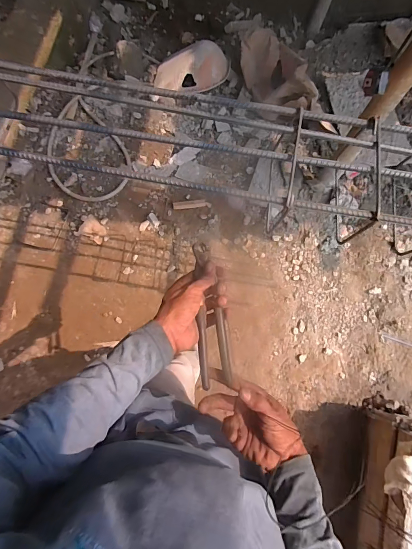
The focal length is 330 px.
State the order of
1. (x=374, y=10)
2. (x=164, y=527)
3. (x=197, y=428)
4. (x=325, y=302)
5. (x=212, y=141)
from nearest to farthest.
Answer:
(x=164, y=527) → (x=197, y=428) → (x=325, y=302) → (x=212, y=141) → (x=374, y=10)

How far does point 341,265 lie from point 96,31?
2.067m

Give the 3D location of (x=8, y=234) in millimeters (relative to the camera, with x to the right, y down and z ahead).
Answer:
(-872, -179, 1448)

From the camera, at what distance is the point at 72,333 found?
1.369m

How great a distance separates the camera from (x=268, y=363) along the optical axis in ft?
4.435

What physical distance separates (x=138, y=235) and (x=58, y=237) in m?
0.350

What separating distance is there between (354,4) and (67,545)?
8.889 feet

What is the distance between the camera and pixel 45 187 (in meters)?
1.500

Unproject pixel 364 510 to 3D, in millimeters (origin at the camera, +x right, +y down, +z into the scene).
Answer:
(509, 753, 1106)

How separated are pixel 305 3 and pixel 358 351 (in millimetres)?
2077

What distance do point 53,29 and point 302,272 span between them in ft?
5.922

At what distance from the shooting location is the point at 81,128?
1585 millimetres

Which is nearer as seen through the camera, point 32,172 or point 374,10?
point 32,172

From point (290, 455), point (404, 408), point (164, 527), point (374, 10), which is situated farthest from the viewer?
point (374, 10)

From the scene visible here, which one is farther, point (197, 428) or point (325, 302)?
point (325, 302)

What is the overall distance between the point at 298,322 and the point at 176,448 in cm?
104.0

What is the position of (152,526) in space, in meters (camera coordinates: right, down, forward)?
(-0.041, 0.190, 0.262)

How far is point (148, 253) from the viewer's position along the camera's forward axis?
1.449m

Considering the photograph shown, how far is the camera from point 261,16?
2.076 metres

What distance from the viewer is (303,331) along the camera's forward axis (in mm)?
1375

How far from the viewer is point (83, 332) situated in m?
1.365

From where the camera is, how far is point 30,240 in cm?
144.6

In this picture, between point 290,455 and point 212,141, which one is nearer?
point 290,455
